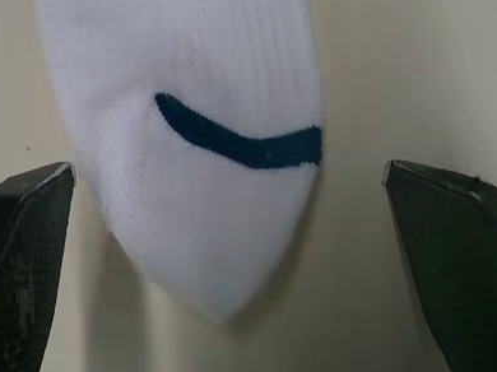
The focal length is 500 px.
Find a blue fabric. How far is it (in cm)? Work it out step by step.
Pixel: (298, 148)
Edge pixels: (165, 121), (321, 155)
Size in the image = √((321 - 165)² + (155 - 121)²) = 160 px
True size ≈ 3.3 cm
Depth = focal length × true size / size in the image = 500 × 3.3 / 160 = 10.3 cm
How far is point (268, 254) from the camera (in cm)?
10.1
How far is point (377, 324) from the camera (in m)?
0.094
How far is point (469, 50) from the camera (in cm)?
10.3
